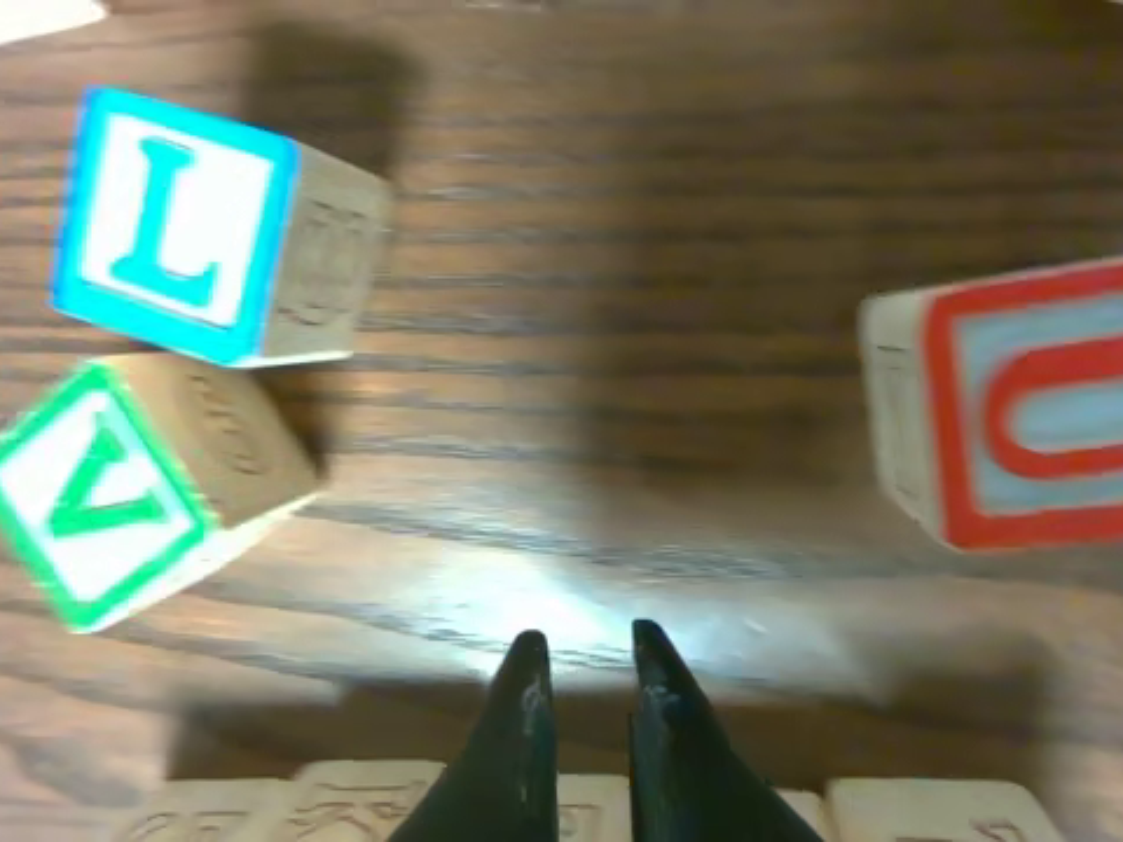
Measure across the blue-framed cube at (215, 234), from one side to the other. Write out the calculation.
Real size ≈ 3.0 cm
Opposite edges: (180, 352), (248, 126)
Apparent size = √((248 − 180)² + (352 − 126)²) = 236 px
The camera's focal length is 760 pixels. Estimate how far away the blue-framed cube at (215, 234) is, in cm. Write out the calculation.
Distance from the camera = focal length × real size / apparent size = 760 × 3.0 / 236 = 9.7 cm
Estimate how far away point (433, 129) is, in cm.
12.0
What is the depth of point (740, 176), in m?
0.113
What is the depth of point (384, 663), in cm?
13.2
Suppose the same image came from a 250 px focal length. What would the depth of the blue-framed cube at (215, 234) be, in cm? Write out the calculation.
Distance from the camera = focal length × real size / apparent size = 250 × 3.0 / 236 = 3.2 cm
